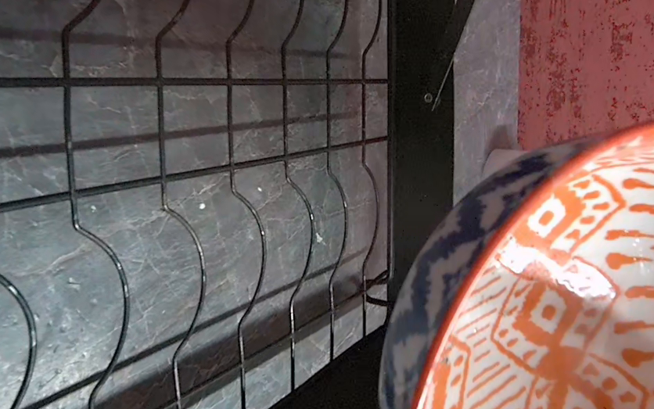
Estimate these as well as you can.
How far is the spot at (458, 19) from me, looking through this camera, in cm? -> 30.7 cm.
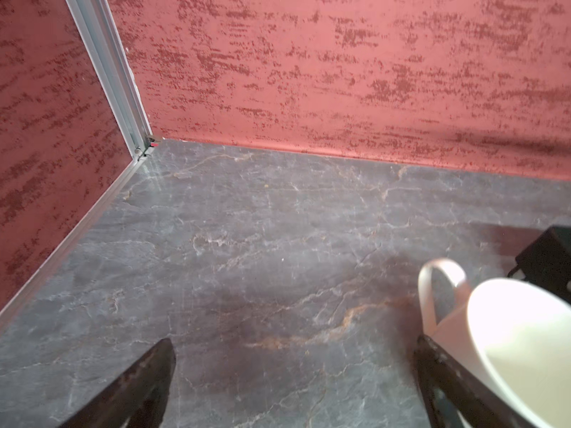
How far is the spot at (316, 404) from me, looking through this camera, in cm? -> 19.1 cm.
